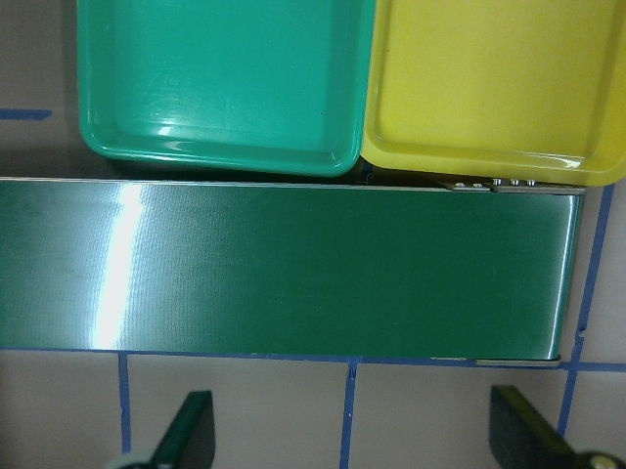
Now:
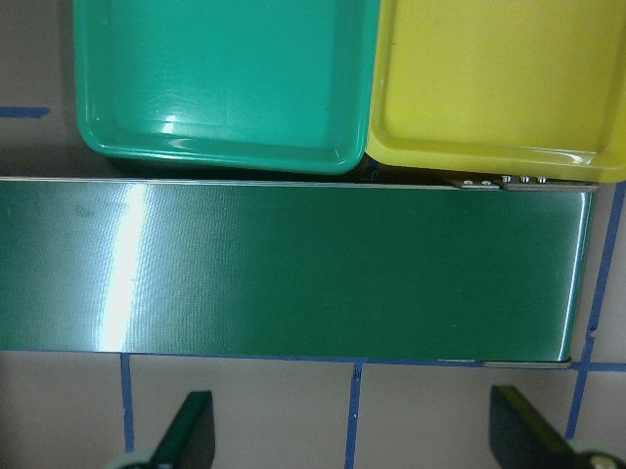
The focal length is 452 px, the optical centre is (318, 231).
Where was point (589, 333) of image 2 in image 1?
[578, 333]
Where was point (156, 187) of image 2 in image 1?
[151, 187]
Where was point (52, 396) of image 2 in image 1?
[50, 395]
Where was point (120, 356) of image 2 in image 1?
[118, 355]
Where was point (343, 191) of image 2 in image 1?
[338, 193]
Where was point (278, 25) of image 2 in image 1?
[275, 32]
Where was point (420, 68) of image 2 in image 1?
[413, 74]
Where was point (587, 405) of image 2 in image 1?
[577, 404]
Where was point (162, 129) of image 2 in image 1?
[162, 132]
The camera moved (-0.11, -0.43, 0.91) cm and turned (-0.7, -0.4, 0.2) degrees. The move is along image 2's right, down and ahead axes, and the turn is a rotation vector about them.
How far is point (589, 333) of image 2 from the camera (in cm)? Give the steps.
Match in image 1: (578, 333)
Lens distortion: small
Without the rotation = (578, 333) rotated by (0.7, 0.4, -0.2) degrees = (582, 327)
Parallax in x = 582 - 589 = -7 px, too small to triangulate
Depth by eye ≈ 46.8 cm
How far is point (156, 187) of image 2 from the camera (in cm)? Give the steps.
Match in image 1: (151, 187)
Lens distortion: small
Without the rotation = (151, 187) rotated by (0.7, 0.4, -0.2) degrees = (154, 182)
Parallax in y = 182 - 187 = -5 px, too small to triangulate
Depth by eye ≈ 36.3 cm
